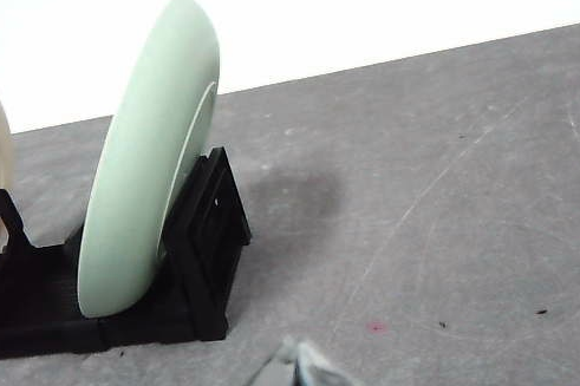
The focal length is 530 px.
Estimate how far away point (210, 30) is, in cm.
29.9
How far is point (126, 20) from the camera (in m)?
0.716
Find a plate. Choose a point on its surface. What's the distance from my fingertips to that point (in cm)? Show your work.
Where the fingertips would meet: at (297, 356), depth ≈ 13.4 cm
Plate: at (155, 139), depth ≈ 24.4 cm
Ahead = object depth - fingertip depth = 24.4 - 13.4 = 11.0 cm
Right of the fingertips ≈ -6.5 cm
Down from the fingertips ≈ -7.8 cm
Distance = √(ahead² + right² + down²) = √(11.0² + (-6.5)² + (-7.8)²) = 15.0 cm
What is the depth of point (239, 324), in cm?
33.8
